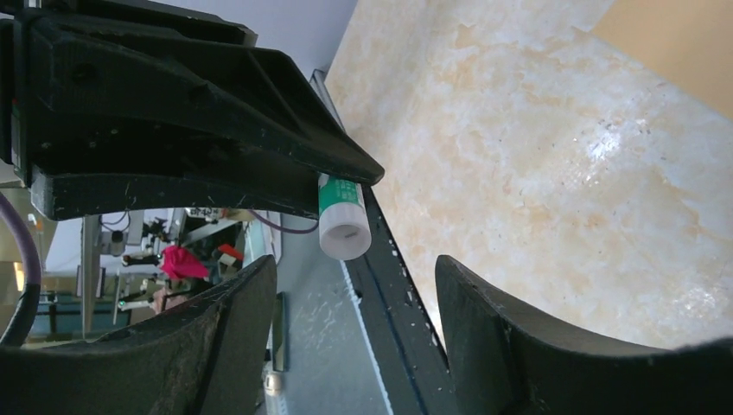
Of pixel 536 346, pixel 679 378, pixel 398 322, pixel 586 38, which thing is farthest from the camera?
pixel 398 322

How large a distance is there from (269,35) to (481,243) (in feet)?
1.983

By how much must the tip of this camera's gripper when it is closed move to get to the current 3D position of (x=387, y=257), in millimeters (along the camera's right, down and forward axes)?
(32, 44, 364)

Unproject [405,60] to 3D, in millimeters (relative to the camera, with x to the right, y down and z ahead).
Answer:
(55, -210, 526)

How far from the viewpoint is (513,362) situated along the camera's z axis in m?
0.073

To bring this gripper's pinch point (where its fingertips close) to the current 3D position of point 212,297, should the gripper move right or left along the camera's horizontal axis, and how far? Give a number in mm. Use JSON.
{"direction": "left", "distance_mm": 36}

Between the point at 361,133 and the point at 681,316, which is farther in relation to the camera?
the point at 361,133

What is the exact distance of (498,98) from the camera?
37.8cm

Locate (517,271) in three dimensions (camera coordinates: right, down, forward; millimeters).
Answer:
(137, 55, 339)

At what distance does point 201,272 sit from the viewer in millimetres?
2970

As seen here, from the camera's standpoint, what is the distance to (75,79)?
0.347 feet

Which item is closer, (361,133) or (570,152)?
(570,152)

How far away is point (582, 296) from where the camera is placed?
0.943ft

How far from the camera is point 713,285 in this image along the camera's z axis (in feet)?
0.730

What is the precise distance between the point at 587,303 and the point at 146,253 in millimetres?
3294

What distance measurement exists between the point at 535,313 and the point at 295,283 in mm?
730

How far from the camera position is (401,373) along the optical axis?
0.454 metres

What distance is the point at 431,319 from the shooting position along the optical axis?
0.427 m

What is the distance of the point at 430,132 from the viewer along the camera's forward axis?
18.32 inches

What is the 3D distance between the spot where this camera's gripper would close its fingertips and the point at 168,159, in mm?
87

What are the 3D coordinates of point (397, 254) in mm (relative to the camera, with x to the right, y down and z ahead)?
(40, 59, 498)

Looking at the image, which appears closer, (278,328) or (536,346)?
(536,346)

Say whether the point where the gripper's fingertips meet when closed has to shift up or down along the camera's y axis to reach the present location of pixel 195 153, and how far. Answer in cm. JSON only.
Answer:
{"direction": "up", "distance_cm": 4.5}

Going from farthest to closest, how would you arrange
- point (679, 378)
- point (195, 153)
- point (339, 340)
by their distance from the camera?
point (339, 340) > point (195, 153) > point (679, 378)

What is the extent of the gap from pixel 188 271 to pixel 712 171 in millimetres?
3145

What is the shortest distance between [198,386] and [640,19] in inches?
13.88

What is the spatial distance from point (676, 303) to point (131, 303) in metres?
3.854
